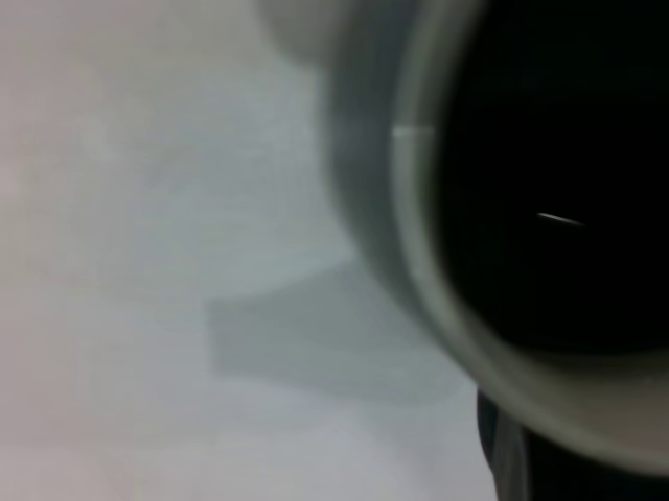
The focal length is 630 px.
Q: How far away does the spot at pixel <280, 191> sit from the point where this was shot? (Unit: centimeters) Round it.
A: 16 centimeters
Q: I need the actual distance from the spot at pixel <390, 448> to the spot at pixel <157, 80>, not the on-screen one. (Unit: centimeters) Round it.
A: 12 centimeters
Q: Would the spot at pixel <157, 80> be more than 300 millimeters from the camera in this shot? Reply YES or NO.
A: NO
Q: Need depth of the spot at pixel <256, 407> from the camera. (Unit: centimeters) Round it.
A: 18 centimeters
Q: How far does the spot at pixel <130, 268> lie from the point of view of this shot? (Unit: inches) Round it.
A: 7 inches
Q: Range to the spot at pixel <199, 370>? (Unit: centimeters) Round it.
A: 18 centimeters
